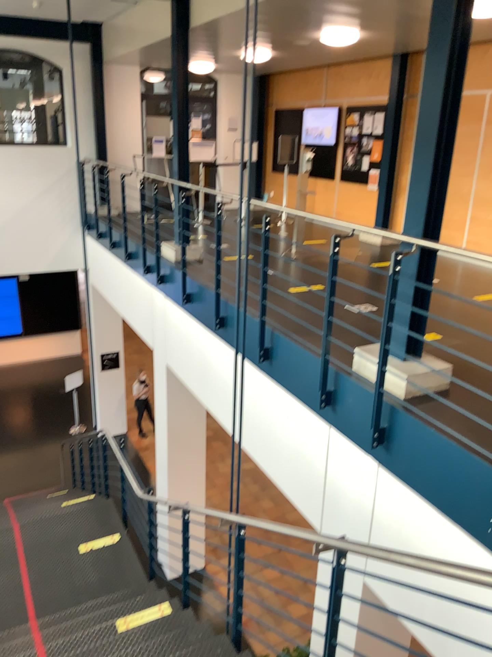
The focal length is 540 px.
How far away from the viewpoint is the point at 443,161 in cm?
312

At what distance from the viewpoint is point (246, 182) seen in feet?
8.54

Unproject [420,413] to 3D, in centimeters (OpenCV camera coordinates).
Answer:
(100, 53, 311)

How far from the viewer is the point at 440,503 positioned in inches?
117

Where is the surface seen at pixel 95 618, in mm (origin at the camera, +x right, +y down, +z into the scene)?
(-1122, 2217, 4062)

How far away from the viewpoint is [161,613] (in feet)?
12.7

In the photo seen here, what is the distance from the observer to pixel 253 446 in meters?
4.95

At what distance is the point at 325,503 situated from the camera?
400 centimetres

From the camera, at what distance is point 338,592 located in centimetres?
226

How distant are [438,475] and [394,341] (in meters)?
0.79

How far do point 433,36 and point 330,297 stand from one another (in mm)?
1555

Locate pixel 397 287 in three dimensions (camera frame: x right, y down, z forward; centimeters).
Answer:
(83, -18, 297)

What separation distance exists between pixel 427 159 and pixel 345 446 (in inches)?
75.3

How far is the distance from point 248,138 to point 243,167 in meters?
0.13

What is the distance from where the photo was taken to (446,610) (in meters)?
2.97

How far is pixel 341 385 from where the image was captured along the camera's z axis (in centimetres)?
368

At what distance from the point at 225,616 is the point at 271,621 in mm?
415

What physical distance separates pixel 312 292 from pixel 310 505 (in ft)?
5.94
